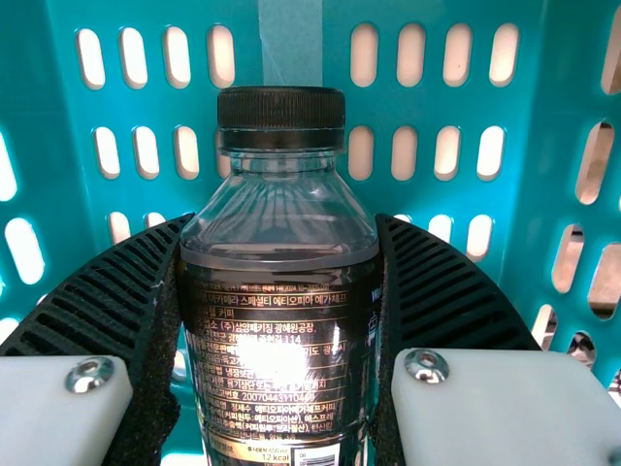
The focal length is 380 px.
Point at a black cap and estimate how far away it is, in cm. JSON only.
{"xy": [289, 118], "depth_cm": 10.3}
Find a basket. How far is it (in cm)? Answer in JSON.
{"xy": [483, 104], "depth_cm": 15.0}
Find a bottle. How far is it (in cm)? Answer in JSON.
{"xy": [278, 272], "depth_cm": 9.9}
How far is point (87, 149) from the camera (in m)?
0.169
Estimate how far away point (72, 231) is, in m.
0.174
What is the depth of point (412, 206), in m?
0.167
